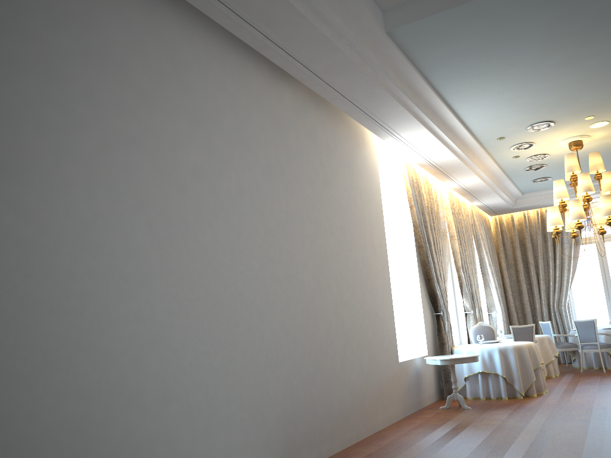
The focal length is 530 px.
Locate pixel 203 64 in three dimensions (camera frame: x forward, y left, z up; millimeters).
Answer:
(4779, 919, 1490)

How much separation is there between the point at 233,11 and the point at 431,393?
677 cm

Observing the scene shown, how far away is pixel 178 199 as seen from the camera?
420 centimetres

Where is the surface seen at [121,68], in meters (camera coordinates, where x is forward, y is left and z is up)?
(3.90, 1.36, 1.19)

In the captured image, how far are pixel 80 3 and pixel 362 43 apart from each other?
285cm

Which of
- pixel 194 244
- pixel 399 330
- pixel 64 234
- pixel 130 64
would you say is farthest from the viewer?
pixel 399 330

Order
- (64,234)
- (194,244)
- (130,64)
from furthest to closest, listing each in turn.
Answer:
(194,244) → (130,64) → (64,234)

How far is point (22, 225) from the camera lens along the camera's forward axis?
3.04 meters

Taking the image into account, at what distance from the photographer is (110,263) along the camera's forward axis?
3528 mm

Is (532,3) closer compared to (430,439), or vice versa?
(532,3)

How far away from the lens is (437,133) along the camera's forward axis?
807cm

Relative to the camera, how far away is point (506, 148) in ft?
31.9

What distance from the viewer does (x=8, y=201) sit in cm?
299

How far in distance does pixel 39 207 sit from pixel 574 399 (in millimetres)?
7848

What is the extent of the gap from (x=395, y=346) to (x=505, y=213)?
8276 millimetres

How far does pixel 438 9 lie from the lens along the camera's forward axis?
5263mm

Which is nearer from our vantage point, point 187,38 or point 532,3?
point 187,38

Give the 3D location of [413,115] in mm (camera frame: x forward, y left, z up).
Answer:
(7180, -1461, 1542)

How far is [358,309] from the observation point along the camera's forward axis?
680cm

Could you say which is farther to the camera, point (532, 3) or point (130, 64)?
point (532, 3)

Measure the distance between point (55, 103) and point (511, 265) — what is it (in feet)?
44.3

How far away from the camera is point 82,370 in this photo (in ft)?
10.6

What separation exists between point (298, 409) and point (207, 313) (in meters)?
1.60
